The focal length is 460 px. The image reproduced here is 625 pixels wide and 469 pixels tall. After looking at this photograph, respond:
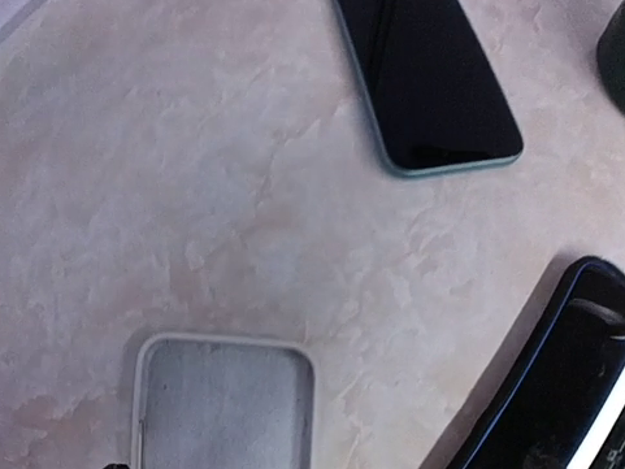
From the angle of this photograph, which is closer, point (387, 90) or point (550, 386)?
point (550, 386)

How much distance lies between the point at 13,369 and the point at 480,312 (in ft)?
0.722

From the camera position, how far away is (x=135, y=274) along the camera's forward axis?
195mm

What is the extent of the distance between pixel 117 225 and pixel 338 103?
0.121 meters

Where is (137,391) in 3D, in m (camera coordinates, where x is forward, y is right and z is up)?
(0.179, -0.076, -0.066)

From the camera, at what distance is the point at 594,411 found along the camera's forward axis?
16.4 cm

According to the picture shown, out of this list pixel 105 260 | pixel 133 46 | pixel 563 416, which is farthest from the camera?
pixel 133 46

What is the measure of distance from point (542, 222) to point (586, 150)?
0.055 metres

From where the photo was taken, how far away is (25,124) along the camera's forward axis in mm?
221

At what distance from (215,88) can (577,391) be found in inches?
8.78

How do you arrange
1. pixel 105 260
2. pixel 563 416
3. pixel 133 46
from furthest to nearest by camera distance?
pixel 133 46
pixel 105 260
pixel 563 416

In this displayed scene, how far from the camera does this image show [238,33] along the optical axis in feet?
0.766

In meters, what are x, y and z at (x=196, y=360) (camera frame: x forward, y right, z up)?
(0.183, -0.049, -0.052)

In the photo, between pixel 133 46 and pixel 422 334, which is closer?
pixel 422 334

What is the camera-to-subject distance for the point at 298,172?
208 millimetres

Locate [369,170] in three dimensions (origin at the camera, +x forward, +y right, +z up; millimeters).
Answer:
(208, 26, 29)

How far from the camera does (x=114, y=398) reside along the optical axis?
0.588ft

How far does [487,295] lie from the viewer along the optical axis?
0.191m

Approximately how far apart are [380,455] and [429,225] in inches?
4.02

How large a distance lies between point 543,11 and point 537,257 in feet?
0.543

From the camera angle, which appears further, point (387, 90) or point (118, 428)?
point (387, 90)

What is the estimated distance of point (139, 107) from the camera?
22.1 cm

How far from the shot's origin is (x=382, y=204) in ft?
0.669
